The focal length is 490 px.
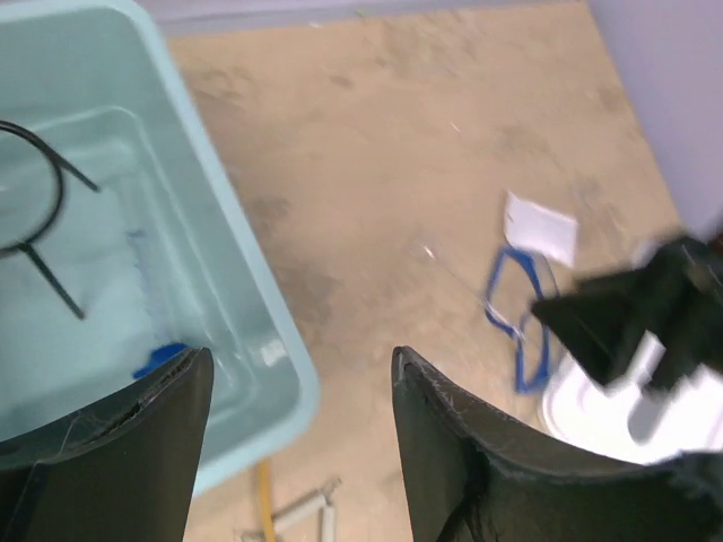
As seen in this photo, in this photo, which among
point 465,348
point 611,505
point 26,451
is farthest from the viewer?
point 465,348

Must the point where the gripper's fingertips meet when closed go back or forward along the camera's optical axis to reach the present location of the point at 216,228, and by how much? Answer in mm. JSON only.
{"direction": "forward", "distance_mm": 152}

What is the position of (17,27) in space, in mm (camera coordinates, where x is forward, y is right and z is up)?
(261, -196, 139)

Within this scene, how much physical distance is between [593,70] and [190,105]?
0.572 m

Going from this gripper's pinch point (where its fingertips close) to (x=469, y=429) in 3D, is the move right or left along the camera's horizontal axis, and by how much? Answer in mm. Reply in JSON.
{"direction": "right", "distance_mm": 37}

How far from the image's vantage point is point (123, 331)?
37.2 cm

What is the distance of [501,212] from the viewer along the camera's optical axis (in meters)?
0.545

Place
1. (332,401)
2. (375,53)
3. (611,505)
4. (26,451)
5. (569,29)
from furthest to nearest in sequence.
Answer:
(569,29) > (375,53) > (332,401) > (26,451) > (611,505)

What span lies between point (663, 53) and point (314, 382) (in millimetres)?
634

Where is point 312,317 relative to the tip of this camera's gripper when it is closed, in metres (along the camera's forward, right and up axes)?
(0.290, -0.026, -0.016)

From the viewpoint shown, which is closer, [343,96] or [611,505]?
[611,505]

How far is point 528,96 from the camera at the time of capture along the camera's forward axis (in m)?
0.599

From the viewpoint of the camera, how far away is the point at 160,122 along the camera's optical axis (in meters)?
0.324

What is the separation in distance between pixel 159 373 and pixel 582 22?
74.3 cm

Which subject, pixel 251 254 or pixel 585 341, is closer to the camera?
pixel 251 254

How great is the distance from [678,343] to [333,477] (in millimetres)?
280

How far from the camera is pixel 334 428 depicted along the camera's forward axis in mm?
424

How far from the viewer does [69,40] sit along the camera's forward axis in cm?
28.7

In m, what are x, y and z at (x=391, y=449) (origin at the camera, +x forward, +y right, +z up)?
(0.440, 0.026, -0.162)

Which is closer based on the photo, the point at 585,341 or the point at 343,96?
the point at 585,341

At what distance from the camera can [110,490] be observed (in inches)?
2.89

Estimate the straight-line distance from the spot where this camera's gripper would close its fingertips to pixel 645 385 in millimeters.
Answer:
229

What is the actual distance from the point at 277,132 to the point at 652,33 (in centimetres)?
51.0

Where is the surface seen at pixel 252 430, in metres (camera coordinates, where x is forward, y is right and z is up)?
(0.282, -0.065, -0.094)

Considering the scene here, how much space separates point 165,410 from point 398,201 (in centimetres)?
41.8

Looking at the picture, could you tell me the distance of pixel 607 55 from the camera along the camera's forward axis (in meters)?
0.672

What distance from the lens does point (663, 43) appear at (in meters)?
0.631
